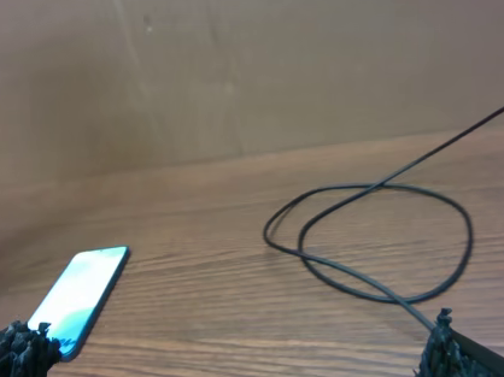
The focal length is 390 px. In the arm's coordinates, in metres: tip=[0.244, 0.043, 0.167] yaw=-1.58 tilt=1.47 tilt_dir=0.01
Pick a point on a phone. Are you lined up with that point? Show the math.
Phone: at (81, 301)
Going straight down, the gripper lands: below the image
Offset right in the image ≈ -0.205 m
Offset up in the image ≈ 0.229 m
Image right, in the arm's axes = (cos(yaw), sin(yaw)) = (cos(-1.58), sin(-1.58)) = (-0.009, -1.000)
Image up, in the arm's axes = (-sin(yaw), cos(yaw)) = (1.000, -0.009)
Move = offset right × image right + offset up × image up = -0.205 × (-0.009, -1.000) + 0.229 × (1.000, -0.009) = (0.231, 0.203) m
New position = tip + move = (0.244, 0.043) + (0.231, 0.203) = (0.475, 0.246) m
Length of the move = √(0.231² + 0.203²) = 0.308 m
Lined up (within 0.02 m)? 0.308 ≥ 0.02, so no
